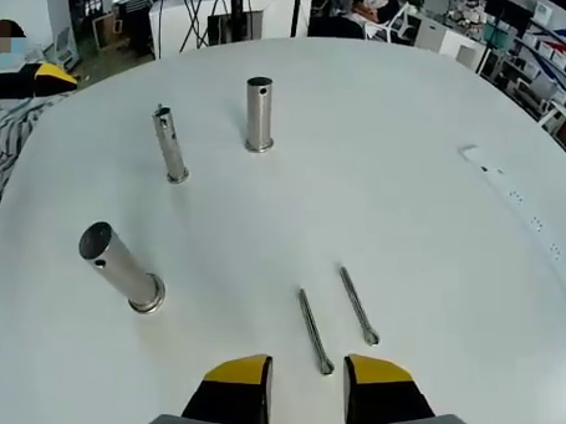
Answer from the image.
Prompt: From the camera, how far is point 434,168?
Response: 23.7 centimeters

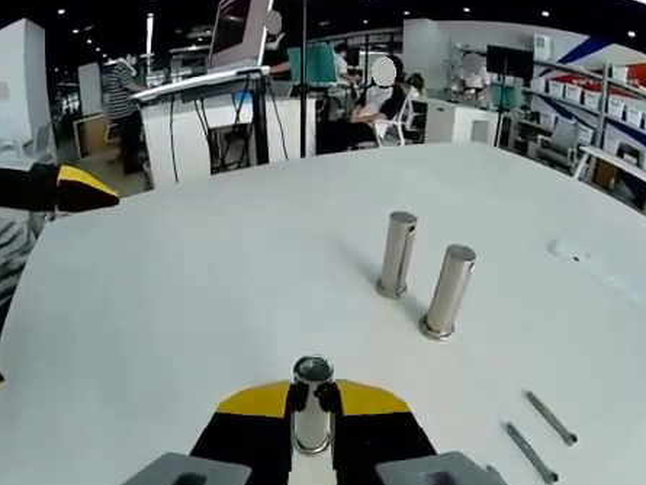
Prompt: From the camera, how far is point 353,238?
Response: 31.2 centimeters

